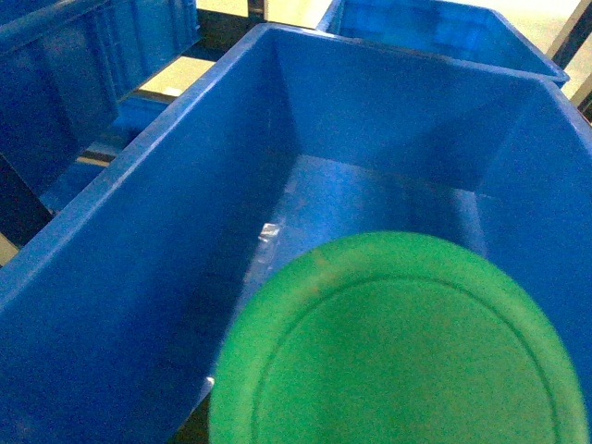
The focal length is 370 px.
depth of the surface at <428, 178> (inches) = 21.4
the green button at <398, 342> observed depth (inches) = 2.8
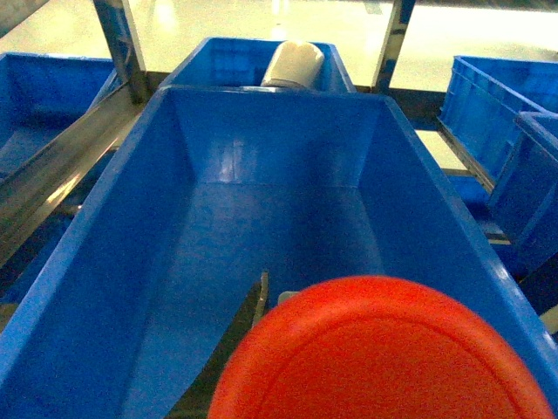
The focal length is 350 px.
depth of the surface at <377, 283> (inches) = 3.9
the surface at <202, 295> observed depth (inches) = 17.5
